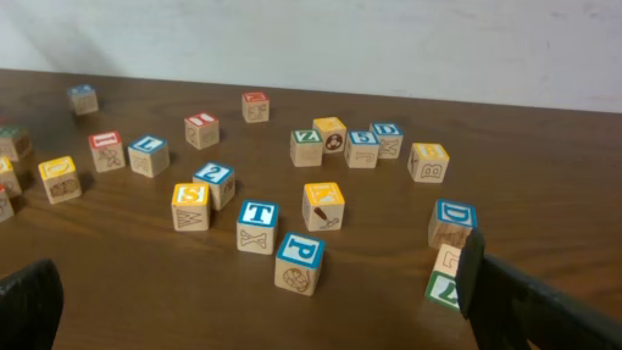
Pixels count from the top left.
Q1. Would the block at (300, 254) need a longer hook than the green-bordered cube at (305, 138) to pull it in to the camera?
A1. No.

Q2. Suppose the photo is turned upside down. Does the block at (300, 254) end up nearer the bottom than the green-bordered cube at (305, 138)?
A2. No.

